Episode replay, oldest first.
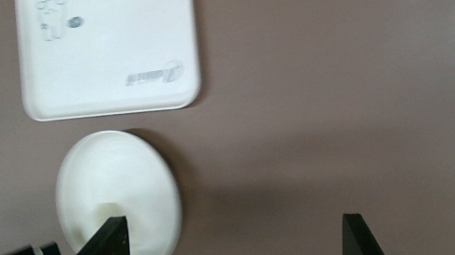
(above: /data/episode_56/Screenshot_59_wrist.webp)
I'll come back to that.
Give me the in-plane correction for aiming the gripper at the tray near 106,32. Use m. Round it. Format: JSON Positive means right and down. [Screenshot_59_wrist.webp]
{"right_m": -0.20, "down_m": -0.10}
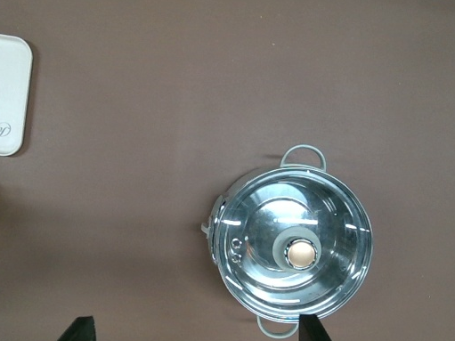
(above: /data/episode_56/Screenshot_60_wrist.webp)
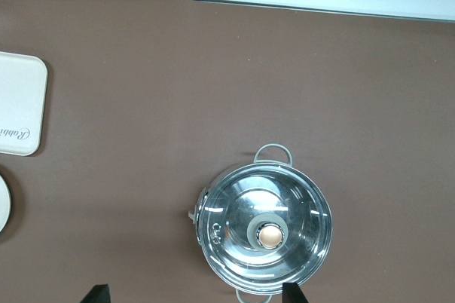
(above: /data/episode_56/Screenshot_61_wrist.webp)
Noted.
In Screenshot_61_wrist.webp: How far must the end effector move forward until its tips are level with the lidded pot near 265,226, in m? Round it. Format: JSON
{"answer_m": 0.32}
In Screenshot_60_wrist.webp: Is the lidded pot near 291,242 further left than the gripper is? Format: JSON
{"answer": false}
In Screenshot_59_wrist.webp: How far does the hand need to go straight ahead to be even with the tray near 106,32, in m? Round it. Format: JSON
{"answer_m": 0.35}
